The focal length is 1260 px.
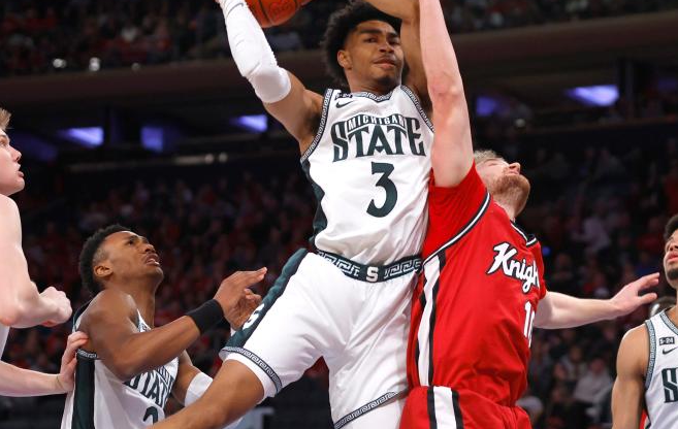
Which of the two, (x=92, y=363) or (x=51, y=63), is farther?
(x=51, y=63)

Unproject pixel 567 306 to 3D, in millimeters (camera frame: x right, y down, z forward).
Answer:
(1047, 424, 5792)

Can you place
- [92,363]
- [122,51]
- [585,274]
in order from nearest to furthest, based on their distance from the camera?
[92,363] < [585,274] < [122,51]

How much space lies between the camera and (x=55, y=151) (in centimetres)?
2597

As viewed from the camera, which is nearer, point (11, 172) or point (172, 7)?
point (11, 172)

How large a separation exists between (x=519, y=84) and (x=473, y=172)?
1791 centimetres

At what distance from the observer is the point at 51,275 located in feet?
67.0

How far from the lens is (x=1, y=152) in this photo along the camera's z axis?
14.8 feet

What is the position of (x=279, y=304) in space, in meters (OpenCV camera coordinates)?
(-0.23, 0.34, 4.79)

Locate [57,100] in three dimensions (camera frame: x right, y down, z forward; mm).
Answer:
(-5054, -2045, 22497)

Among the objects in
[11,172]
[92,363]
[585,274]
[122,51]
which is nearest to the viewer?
[11,172]

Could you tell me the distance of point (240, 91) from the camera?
2229cm

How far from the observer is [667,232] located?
690 centimetres

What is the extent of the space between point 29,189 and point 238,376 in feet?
65.7

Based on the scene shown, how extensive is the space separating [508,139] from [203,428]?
16.2 m

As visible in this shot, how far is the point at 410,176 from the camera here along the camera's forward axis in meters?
4.90

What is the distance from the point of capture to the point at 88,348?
5.62m

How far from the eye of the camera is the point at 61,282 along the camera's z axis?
20.2 metres

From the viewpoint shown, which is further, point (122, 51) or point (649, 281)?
point (122, 51)

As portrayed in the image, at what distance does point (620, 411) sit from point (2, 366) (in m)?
3.06

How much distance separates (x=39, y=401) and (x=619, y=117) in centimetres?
989

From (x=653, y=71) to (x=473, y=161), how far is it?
17002mm

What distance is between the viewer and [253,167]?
22.0 metres
